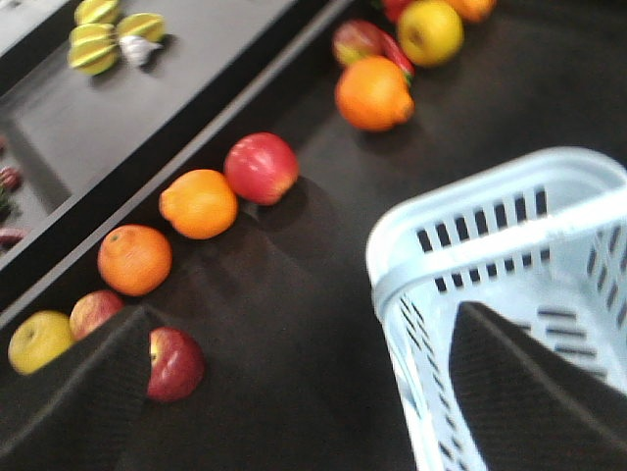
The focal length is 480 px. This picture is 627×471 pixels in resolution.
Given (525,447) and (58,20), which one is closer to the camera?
(525,447)

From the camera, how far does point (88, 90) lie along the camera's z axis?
1047 mm

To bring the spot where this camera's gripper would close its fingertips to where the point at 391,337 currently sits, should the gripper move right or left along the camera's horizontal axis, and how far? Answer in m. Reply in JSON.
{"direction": "right", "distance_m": 0.053}

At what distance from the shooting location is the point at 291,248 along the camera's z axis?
607 millimetres

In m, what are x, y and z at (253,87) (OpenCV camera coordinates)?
(-0.070, -0.182, 0.700)

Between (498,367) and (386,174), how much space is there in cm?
52.1

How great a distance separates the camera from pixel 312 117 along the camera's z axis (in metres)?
0.724

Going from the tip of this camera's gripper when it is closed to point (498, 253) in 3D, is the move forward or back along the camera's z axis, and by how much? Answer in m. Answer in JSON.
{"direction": "forward", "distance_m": 0.136}

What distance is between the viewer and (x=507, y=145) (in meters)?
0.558

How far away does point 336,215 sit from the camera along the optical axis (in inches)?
23.86

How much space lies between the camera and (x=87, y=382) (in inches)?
3.41

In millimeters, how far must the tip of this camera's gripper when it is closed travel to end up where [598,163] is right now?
315

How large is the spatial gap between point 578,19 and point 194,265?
1.907 feet

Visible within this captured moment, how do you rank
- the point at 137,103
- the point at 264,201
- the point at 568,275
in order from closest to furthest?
the point at 568,275
the point at 264,201
the point at 137,103

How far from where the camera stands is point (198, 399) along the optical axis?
0.540 metres

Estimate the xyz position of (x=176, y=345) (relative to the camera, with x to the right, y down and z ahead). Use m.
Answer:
(-0.132, 0.139, 0.516)

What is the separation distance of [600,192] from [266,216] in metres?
0.400

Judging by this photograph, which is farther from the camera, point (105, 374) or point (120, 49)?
point (120, 49)

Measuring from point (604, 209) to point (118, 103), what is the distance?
0.913 metres

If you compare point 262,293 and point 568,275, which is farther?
point 262,293

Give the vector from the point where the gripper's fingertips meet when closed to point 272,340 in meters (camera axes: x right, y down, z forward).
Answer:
(-0.033, 0.112, 0.425)

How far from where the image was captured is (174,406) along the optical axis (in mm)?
547

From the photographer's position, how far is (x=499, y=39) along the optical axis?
0.644m

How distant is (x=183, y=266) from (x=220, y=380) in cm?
18.2

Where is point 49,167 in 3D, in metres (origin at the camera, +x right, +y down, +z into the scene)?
(-0.486, -0.091, 0.946)

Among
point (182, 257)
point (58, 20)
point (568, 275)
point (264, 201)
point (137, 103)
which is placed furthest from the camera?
point (58, 20)

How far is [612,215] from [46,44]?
1303 mm
